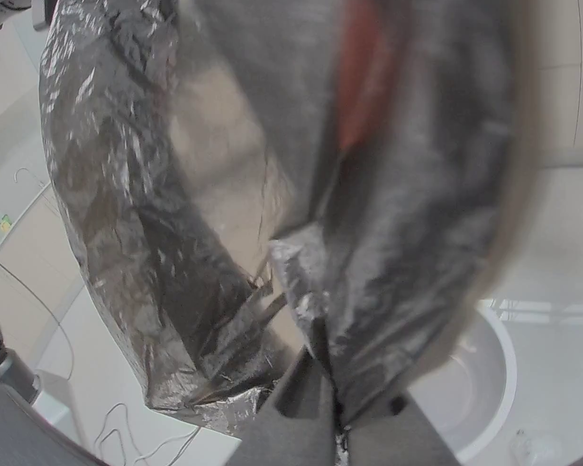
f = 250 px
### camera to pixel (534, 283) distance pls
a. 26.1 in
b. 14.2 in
b.

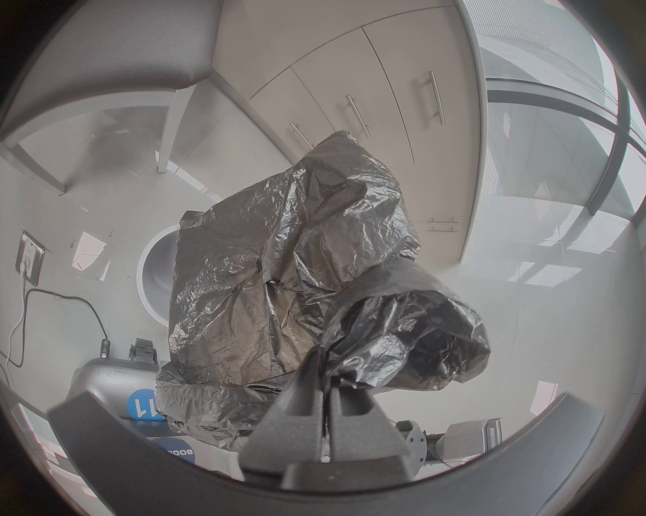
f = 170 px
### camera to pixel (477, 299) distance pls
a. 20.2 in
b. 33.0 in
b.

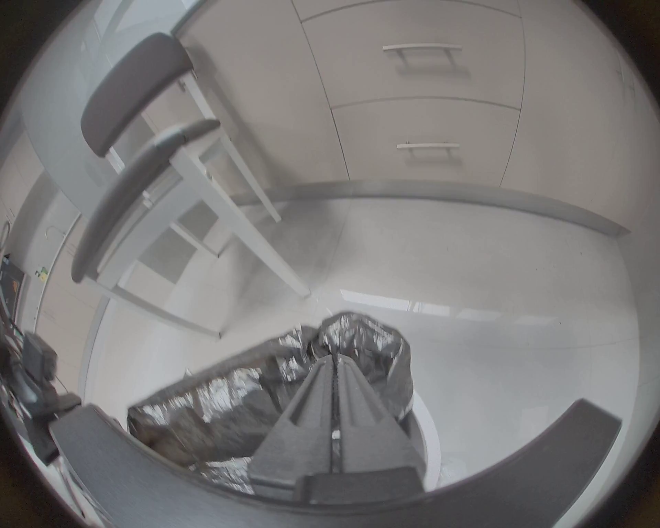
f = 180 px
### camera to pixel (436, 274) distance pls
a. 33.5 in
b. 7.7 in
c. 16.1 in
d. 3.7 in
c.

